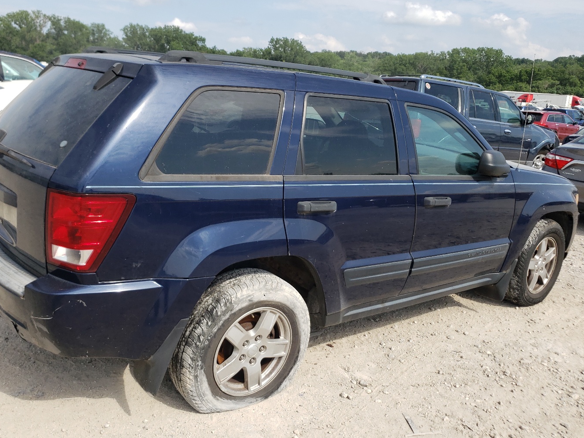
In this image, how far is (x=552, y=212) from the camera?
464 centimetres

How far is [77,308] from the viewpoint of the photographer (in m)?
2.22

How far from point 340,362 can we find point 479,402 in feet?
2.91

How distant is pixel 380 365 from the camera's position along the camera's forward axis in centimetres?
354

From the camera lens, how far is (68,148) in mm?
2316

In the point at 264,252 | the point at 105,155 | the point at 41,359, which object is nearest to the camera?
the point at 105,155

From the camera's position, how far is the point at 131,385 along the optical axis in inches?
119

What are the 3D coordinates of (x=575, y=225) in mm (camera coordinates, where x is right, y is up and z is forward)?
(2644, -62, 4888)

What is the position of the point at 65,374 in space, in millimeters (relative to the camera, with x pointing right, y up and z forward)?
(-1364, -934, 3056)

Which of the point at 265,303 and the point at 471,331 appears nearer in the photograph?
the point at 265,303

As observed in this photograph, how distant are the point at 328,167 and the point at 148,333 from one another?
4.44 ft

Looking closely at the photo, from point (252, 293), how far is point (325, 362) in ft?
3.58

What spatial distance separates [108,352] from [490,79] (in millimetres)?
82868

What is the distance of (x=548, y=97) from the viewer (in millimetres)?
48834

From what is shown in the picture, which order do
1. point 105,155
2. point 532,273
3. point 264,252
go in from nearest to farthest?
point 105,155
point 264,252
point 532,273

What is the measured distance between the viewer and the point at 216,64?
2668mm

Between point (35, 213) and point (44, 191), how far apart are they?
13 cm

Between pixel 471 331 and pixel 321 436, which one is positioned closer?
pixel 321 436

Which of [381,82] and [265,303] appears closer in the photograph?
[265,303]

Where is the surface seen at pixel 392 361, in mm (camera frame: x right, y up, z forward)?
(699, -990, 3612)

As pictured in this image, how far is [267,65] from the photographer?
9.96 ft

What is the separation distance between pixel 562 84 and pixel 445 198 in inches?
3255

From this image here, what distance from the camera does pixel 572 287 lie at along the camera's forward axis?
17.7ft
